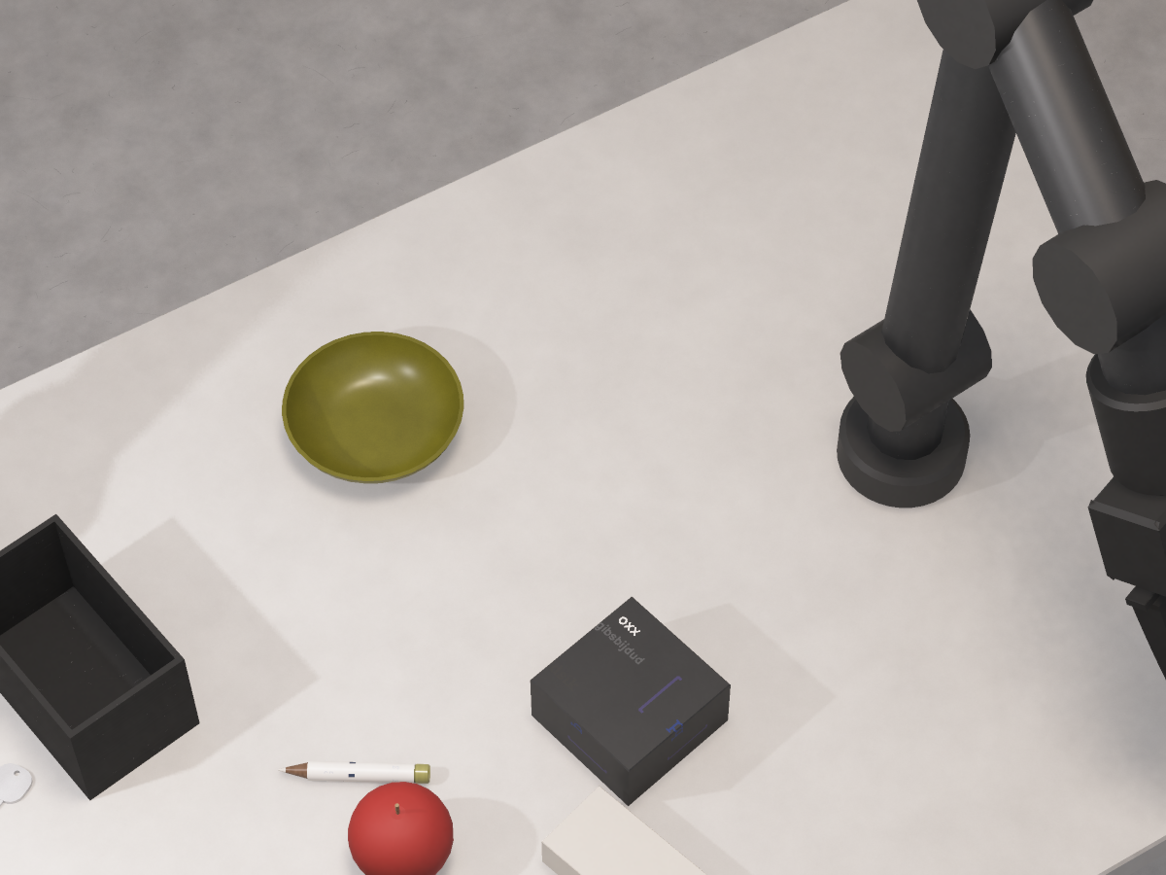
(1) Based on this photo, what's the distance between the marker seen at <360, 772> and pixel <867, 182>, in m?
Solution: Looks like 0.61 meters.
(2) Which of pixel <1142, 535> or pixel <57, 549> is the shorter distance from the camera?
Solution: Pixel <1142, 535> sits closer.
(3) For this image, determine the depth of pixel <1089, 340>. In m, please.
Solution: 1.55 meters, roughly.
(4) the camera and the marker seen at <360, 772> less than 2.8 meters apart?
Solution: Yes
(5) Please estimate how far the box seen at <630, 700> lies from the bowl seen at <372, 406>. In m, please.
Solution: About 0.32 meters apart.
